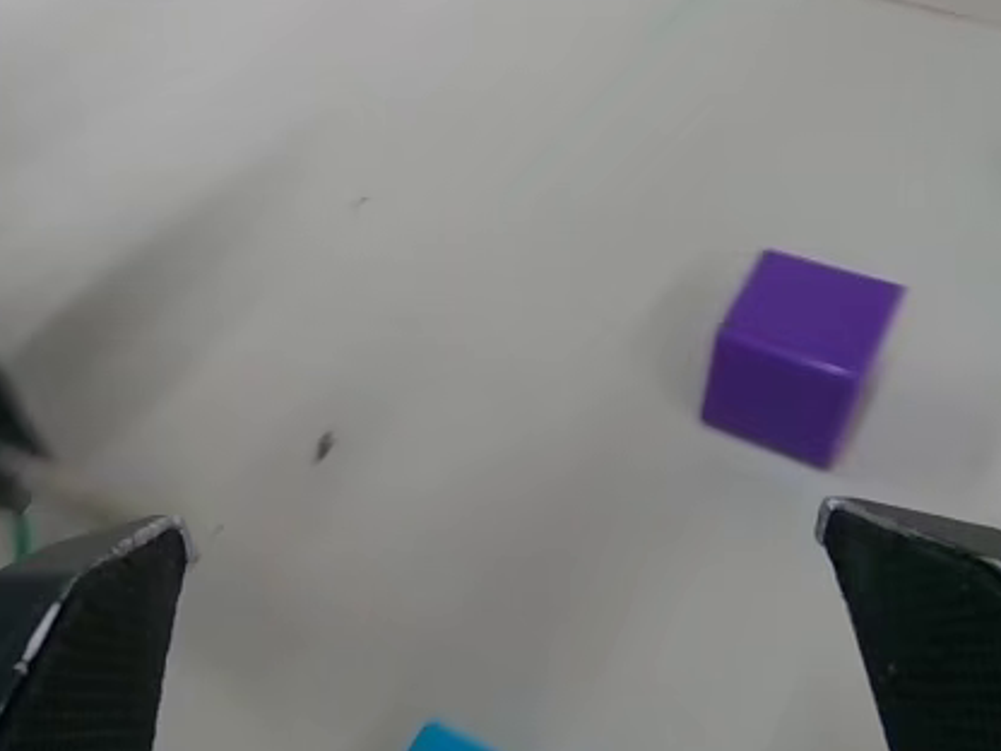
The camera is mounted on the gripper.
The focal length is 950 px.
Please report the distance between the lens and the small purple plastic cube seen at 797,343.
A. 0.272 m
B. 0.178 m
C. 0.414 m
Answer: B.
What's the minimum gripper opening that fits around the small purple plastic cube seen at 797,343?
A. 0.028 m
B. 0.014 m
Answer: A.
